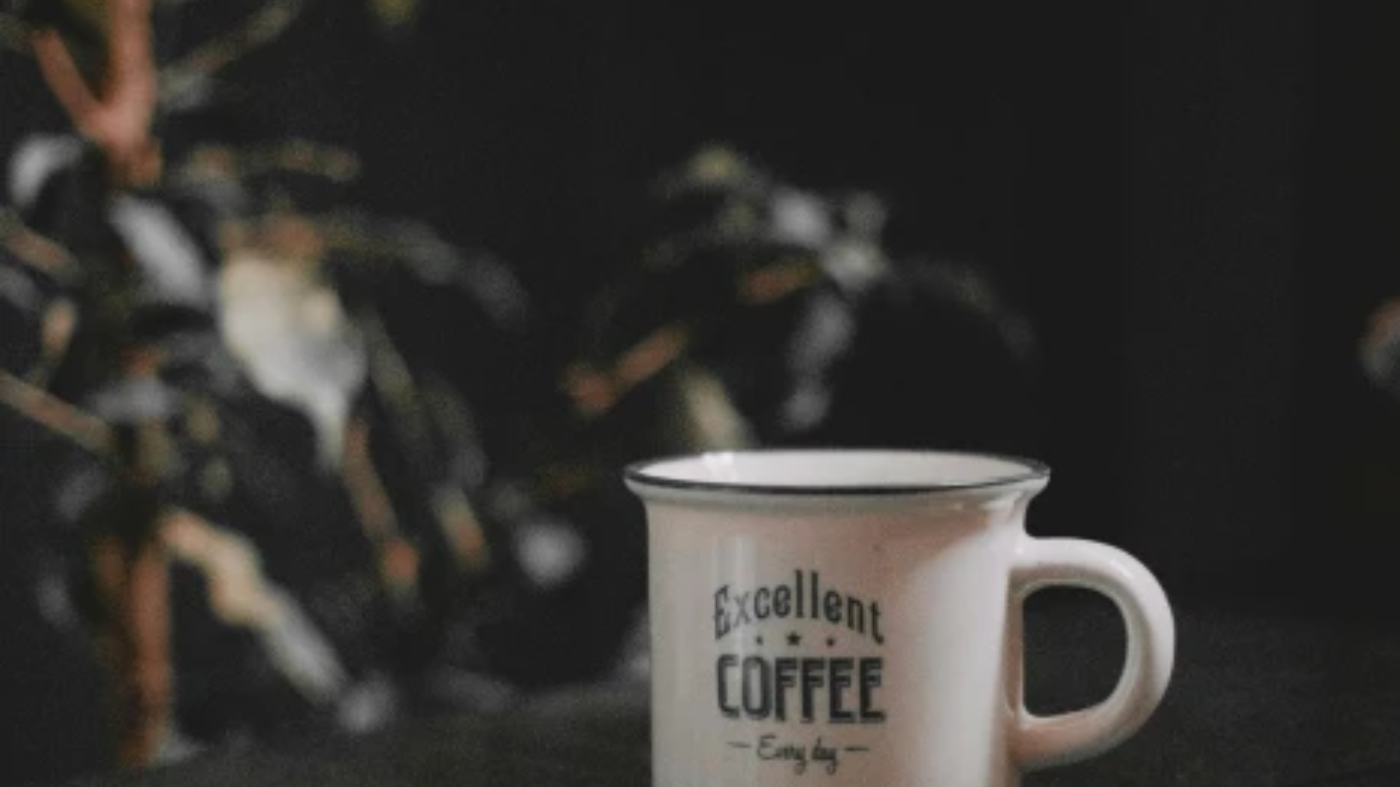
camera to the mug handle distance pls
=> 576 mm
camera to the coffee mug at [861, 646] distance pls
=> 557 mm
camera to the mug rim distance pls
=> 560 mm
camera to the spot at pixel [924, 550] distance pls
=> 560 mm
